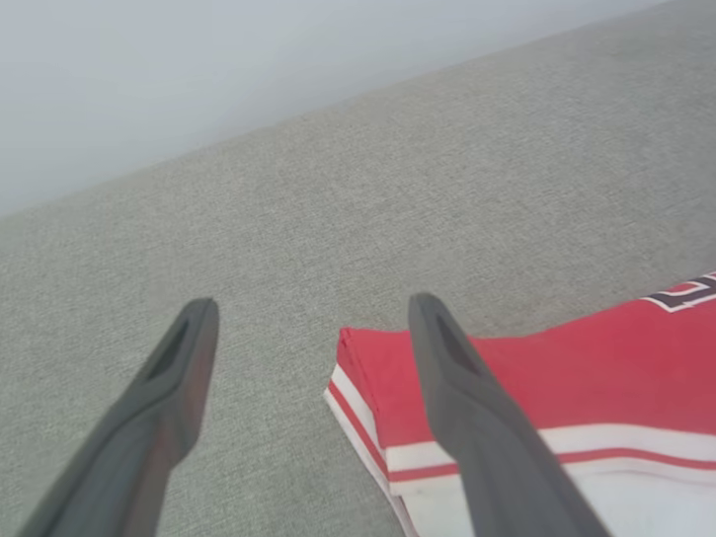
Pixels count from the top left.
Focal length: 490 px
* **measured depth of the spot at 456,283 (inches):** 10.3
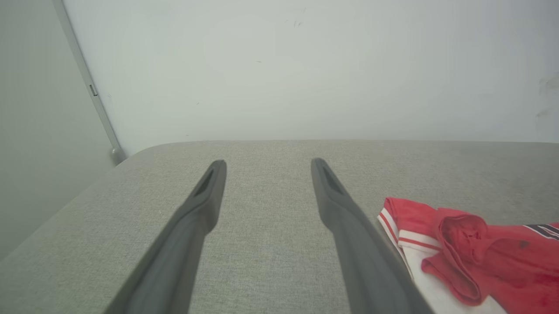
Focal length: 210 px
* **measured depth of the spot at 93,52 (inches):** 25.4
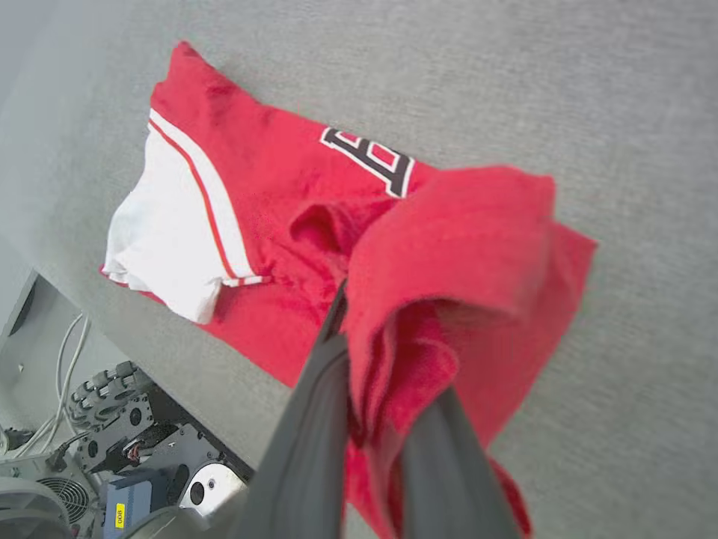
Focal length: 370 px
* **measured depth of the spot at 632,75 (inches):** 6.7
